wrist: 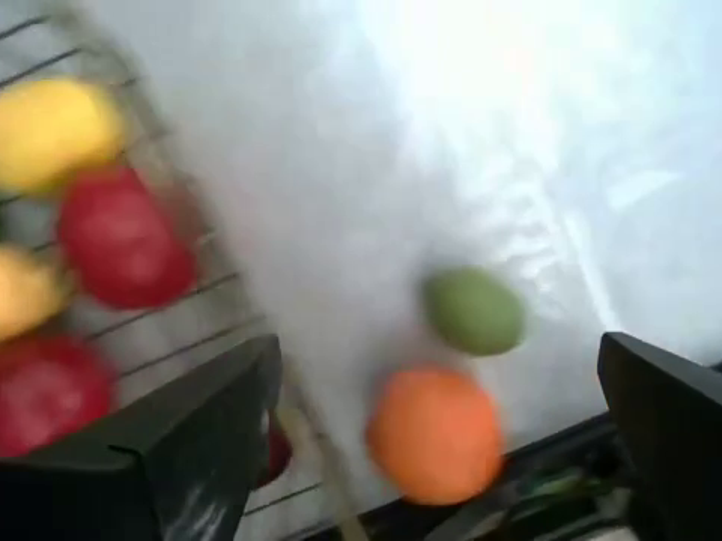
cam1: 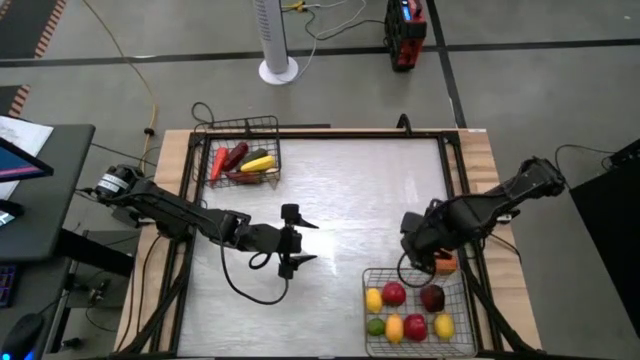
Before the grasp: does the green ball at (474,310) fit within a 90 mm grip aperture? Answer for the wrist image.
yes
